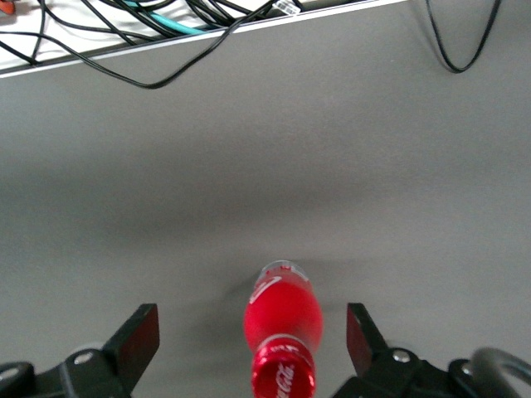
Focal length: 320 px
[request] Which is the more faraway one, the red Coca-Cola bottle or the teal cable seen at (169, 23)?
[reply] teal cable
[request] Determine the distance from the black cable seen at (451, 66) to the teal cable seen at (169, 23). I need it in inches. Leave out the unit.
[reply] 11.0
